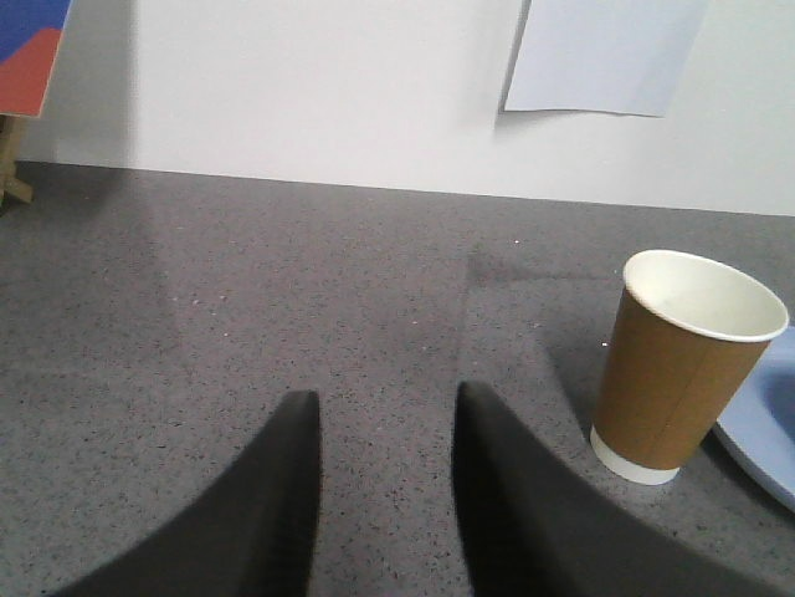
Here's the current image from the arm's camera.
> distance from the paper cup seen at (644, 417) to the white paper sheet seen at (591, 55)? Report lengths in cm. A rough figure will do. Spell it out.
forty-three centimetres
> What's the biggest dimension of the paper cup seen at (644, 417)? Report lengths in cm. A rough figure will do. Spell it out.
fourteen centimetres
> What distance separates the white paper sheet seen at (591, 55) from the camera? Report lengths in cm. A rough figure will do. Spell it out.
sixty-five centimetres
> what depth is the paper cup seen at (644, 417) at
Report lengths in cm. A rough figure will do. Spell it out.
thirty-seven centimetres
